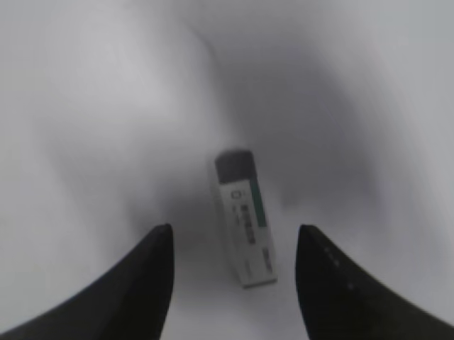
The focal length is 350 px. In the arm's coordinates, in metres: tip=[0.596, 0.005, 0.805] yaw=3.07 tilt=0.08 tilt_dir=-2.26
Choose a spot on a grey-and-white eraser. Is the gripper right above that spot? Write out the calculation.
Grey-and-white eraser: at (251, 247)
Spot straight below the gripper: (231, 221)
Gap right in the picture ≈ 0.009 m
Gap up in the picture ≈ -0.012 m
Picture right, in the arm's axes = (cos(yaw), sin(yaw)) = (cos(3.07), sin(3.07)) = (-0.997, 0.072)
Picture up, in the arm's axes = (-sin(yaw), cos(yaw)) = (-0.072, -0.997)
Move = gap right × picture right + gap up × picture up = 0.009 × (-0.997, 0.072) + (-0.012) × (-0.072, -0.997) = (-0.008, 0.013) m
Goal = tip + move = (0.596, 0.005) + (-0.008, 0.013) = (0.588, 0.018) m
Length of the move = √((-0.008)² + 0.013²) = 0.015 m
Lined up (within 0.02 m)? 0.015 < 0.02, so yes
